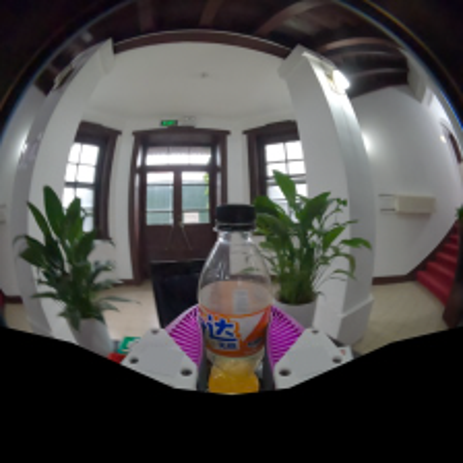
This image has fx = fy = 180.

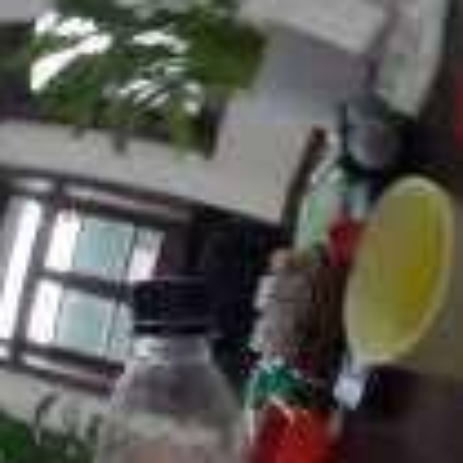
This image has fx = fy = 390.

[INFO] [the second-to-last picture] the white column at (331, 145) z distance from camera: 108 cm
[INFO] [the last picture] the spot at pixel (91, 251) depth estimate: 362 cm
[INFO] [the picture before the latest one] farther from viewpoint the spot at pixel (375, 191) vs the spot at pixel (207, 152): the spot at pixel (207, 152)
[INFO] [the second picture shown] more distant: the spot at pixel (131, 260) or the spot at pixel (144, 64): the spot at pixel (131, 260)
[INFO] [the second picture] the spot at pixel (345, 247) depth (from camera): 23 cm
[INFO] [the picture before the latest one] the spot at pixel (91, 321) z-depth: 34 cm
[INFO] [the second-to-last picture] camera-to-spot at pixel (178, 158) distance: 351 cm
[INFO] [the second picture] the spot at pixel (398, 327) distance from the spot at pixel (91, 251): 372 cm
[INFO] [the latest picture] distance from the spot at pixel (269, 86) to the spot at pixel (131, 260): 333 cm
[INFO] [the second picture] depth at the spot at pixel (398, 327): 20 cm
